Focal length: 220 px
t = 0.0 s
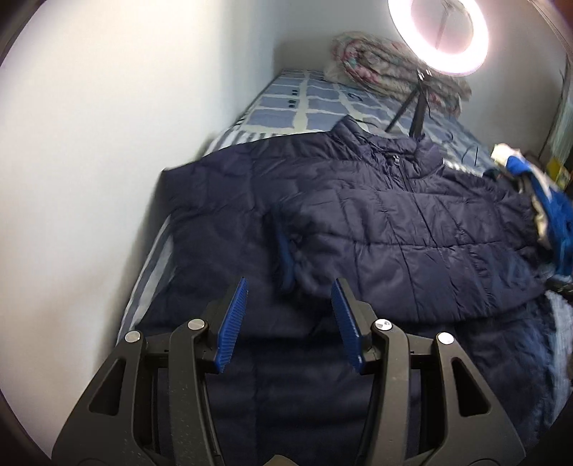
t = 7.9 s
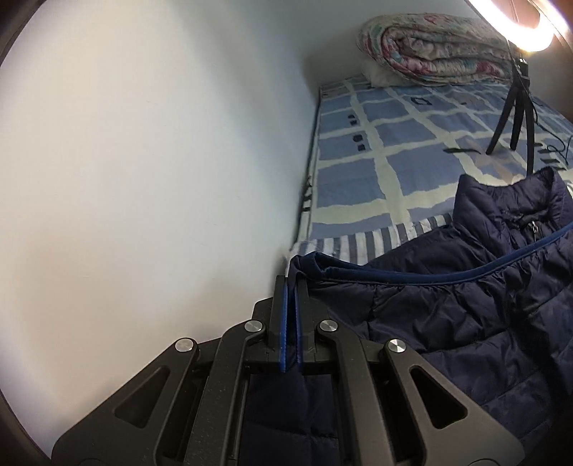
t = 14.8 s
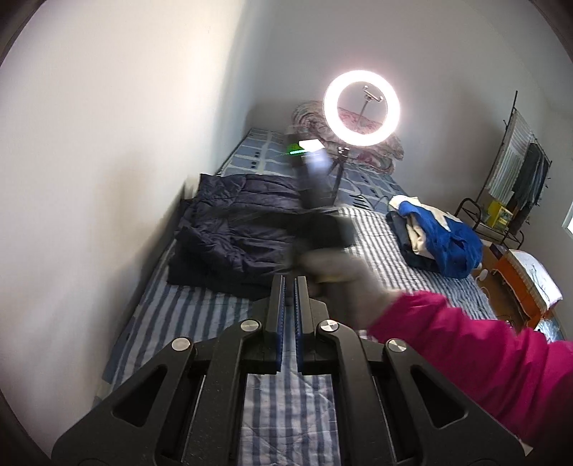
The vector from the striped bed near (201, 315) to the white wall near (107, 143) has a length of 28.3 cm.
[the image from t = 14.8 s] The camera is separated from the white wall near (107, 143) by 19.1 cm.
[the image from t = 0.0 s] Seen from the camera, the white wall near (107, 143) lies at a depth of 14.9 cm.
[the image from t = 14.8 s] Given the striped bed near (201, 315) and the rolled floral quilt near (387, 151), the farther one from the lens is the rolled floral quilt.
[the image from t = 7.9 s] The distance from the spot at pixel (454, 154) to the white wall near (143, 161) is 44.8 cm.
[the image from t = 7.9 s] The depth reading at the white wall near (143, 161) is 13.0 cm.
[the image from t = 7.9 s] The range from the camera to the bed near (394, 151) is 37.9 cm.
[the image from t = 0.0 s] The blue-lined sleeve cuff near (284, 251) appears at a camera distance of 19.9 cm.
